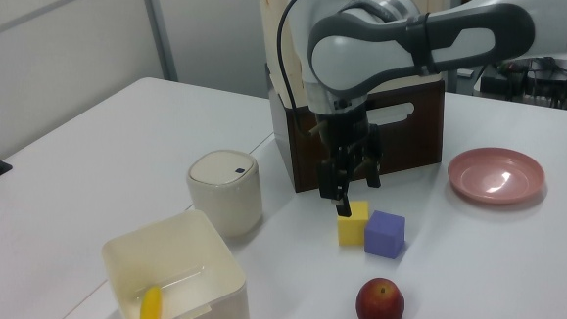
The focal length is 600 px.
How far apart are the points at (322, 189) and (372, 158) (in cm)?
10.6
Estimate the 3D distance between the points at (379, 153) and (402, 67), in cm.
30.9
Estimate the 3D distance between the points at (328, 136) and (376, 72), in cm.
20.6
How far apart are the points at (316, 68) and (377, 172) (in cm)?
30.1
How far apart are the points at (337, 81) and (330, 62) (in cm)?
2.5
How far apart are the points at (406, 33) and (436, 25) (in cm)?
3.3
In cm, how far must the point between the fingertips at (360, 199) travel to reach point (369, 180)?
4.4
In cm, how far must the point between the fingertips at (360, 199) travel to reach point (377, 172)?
5.2
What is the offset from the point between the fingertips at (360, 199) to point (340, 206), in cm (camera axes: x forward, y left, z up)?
-4.8, 3.5, -0.8
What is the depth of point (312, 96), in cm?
84.4
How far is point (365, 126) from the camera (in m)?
0.872
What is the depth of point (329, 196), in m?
0.876
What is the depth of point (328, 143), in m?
0.878
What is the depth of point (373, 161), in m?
0.946
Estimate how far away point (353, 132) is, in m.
0.860
